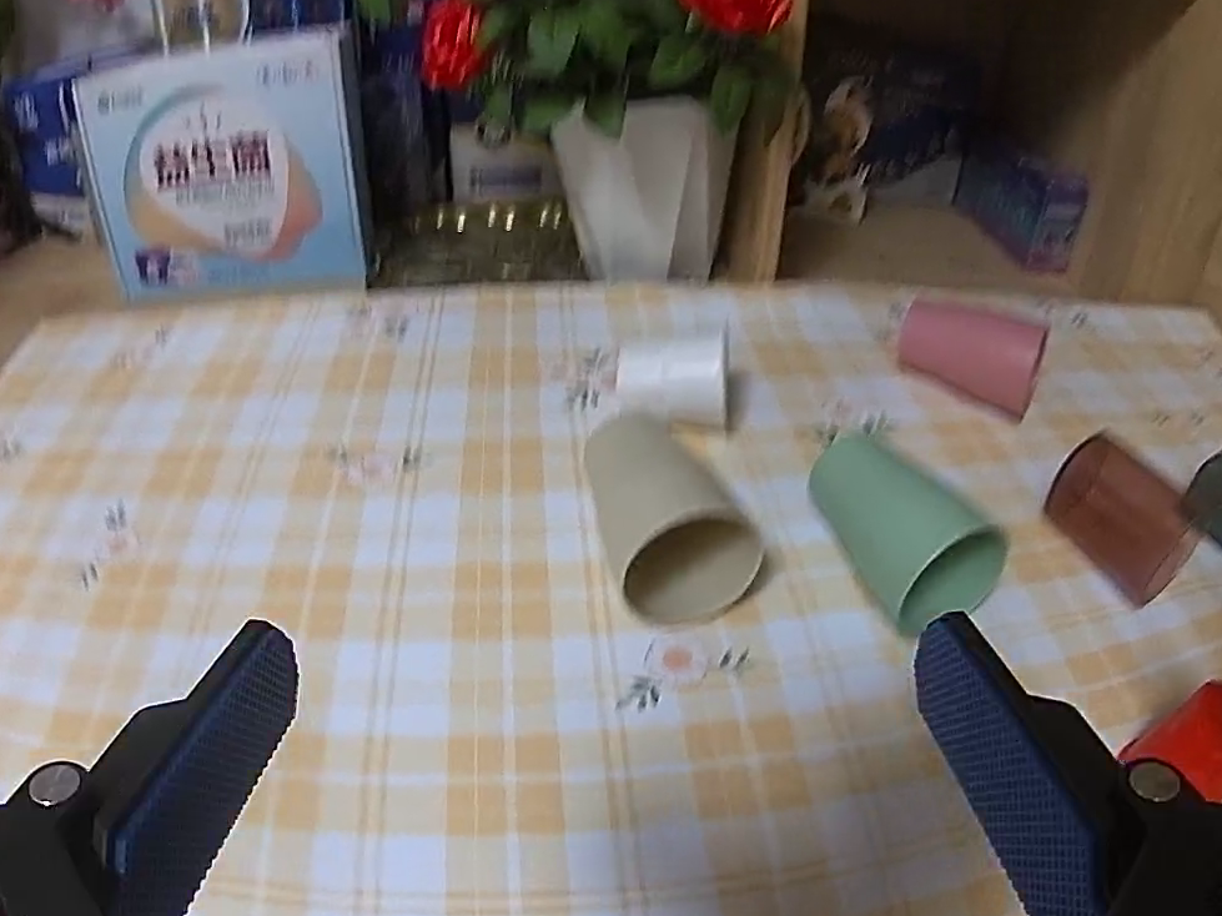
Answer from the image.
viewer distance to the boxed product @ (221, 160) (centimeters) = 61.8
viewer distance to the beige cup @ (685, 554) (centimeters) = 39.3
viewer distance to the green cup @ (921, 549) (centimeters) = 32.8
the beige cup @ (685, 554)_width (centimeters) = 6.3
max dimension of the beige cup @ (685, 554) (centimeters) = 11.5
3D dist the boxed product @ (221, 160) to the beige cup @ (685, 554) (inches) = 21.3
